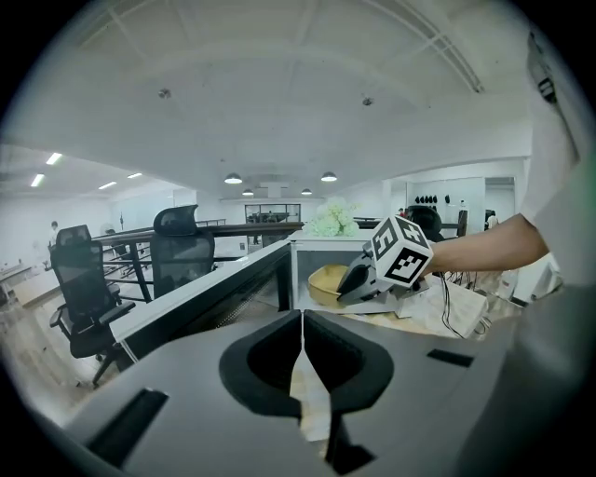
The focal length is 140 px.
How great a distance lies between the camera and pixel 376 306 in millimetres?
414

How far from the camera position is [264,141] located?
3592 millimetres

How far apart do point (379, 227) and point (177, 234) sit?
90.1 centimetres

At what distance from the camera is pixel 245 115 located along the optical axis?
248.2 cm

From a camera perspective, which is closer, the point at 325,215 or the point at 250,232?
the point at 325,215

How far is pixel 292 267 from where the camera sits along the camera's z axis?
1.320 ft

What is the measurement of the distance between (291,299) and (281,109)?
12.263ft

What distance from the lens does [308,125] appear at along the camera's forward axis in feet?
9.88

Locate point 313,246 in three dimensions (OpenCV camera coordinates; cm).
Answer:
(3.5, 1.8, 38.1)

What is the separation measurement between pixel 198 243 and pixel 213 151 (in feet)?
14.89

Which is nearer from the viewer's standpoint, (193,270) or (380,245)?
(380,245)

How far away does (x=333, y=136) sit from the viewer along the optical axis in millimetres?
3366

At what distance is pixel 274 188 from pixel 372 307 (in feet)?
22.82

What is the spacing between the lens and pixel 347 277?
0.30m

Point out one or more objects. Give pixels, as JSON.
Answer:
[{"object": "container", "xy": [326, 282]}]

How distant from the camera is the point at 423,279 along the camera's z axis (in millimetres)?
224

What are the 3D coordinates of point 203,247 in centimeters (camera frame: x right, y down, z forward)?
(-48.7, 3.8, 62.5)
